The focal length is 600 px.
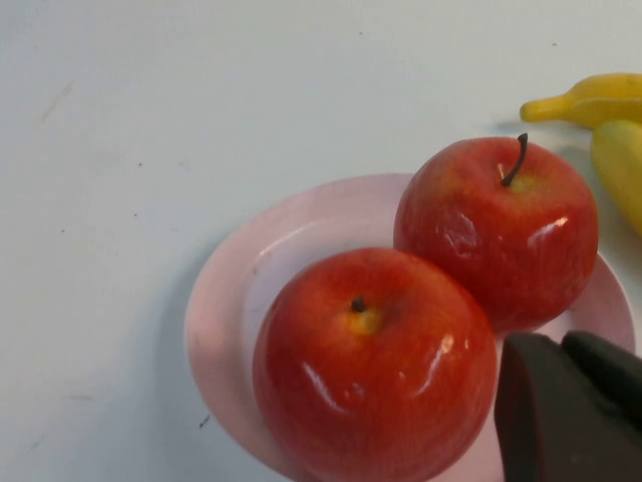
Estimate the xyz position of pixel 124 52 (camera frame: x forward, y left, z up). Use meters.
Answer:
(0.523, 0.165, 0.168)

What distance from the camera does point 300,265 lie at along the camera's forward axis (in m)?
0.304

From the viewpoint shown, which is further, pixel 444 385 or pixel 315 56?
pixel 315 56

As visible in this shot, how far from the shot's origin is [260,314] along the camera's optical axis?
283mm

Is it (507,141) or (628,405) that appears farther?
(507,141)

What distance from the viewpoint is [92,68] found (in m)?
0.505

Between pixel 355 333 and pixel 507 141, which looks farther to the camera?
pixel 507 141

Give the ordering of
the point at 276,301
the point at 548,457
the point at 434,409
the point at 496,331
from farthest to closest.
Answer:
the point at 496,331 > the point at 276,301 > the point at 434,409 > the point at 548,457

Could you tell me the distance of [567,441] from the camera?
76mm

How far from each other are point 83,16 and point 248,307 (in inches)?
17.46

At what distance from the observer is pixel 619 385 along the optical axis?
89 millimetres

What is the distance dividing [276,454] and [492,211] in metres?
0.117

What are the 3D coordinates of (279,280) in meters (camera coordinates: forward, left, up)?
(0.298, 0.019, -0.016)

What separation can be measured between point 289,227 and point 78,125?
8.36 inches

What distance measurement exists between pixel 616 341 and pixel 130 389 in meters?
0.201

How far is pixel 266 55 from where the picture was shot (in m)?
0.493

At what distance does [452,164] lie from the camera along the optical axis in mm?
234

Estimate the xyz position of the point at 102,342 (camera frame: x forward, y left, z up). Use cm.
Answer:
(28.4, 10.0, -4.4)

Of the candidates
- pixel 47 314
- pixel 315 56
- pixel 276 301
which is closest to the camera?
pixel 276 301

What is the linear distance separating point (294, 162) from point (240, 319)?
0.133m

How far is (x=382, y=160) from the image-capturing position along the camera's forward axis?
14.62 inches

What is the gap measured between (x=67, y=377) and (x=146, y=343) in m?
0.036

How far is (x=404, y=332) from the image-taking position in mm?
177
